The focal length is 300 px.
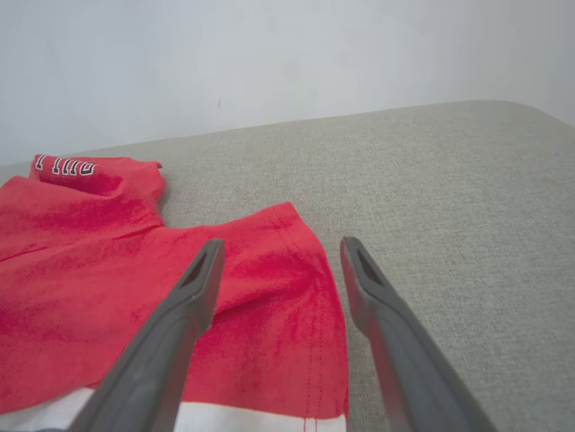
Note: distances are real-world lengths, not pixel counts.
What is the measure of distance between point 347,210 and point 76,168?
21.3cm

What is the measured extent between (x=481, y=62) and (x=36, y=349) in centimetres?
70.5

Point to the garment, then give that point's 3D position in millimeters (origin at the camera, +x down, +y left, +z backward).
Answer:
[58,270], at (32, 137, -172)

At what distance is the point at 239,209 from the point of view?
0.800ft

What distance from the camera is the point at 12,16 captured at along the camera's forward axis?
504 millimetres

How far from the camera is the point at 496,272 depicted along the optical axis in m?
0.165

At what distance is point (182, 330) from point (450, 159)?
0.275 metres

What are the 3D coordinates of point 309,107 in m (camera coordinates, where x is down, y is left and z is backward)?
(-0.209, -0.043, -0.581)

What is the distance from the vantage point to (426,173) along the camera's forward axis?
10.02 inches

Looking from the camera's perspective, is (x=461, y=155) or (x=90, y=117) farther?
(x=90, y=117)

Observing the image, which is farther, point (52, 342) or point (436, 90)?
point (436, 90)

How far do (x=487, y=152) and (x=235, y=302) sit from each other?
27.2cm

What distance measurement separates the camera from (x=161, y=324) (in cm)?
7.3

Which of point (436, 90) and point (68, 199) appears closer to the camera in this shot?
point (68, 199)

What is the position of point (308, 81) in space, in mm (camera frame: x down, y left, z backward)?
(-246, -40, -555)

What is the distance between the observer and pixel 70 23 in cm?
51.2

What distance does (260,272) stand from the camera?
0.174 meters

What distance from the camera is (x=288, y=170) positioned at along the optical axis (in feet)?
0.935
